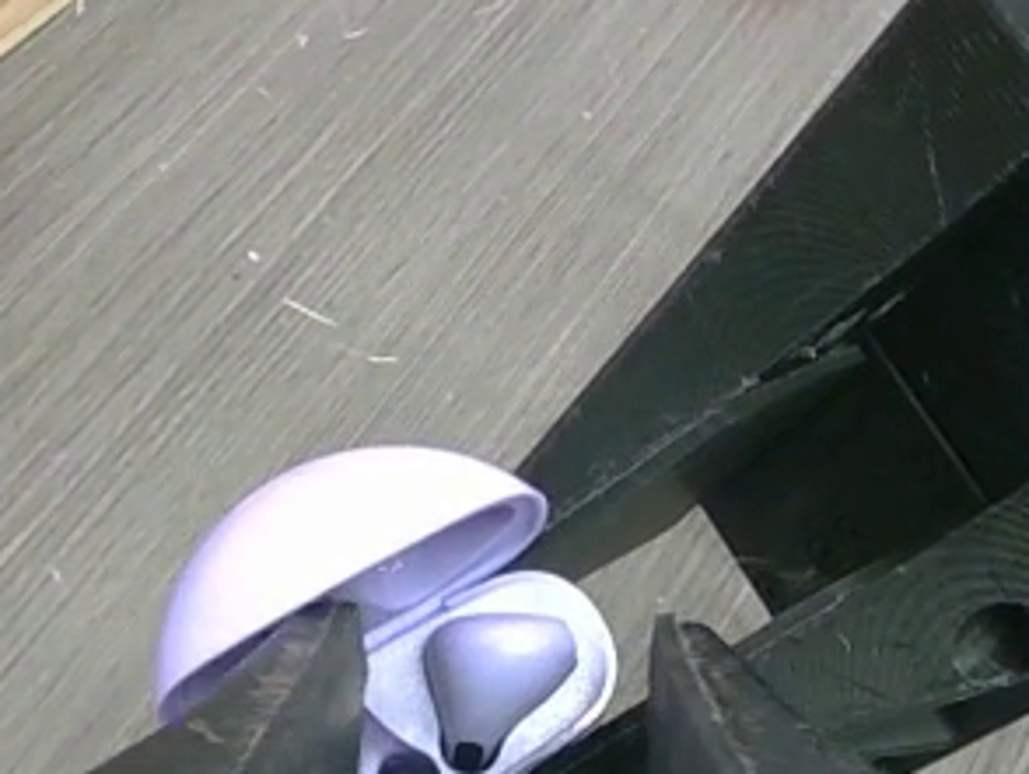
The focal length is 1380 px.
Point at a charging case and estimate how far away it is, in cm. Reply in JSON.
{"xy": [390, 530], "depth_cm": 13.9}
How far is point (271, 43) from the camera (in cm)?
44.4
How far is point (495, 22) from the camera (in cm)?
46.6
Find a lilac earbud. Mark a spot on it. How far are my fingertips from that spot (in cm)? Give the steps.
Where the fingertips would meet: pixel (498, 637), depth ≈ 14.9 cm
Lilac earbud: pixel (491, 667), depth ≈ 14.8 cm
Forward = object depth - fingertip depth = 14.8 - 14.9 = -0.1 cm
Right of the fingertips ≈ -0.1 cm
Down from the fingertips ≈ 0.3 cm
Total distance = √(forward² + right² + down²) = √((-0.1)² + (-0.1)² + 0.3²) = 0.3 cm
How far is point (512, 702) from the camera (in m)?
0.149
